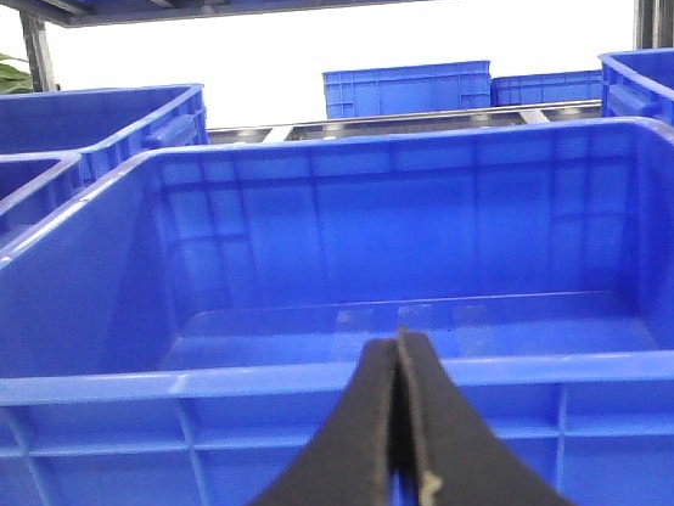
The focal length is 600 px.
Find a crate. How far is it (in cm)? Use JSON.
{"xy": [453, 85], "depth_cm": 153.6}
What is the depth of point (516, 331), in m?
0.51
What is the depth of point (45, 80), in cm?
205.3
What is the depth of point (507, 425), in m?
0.22
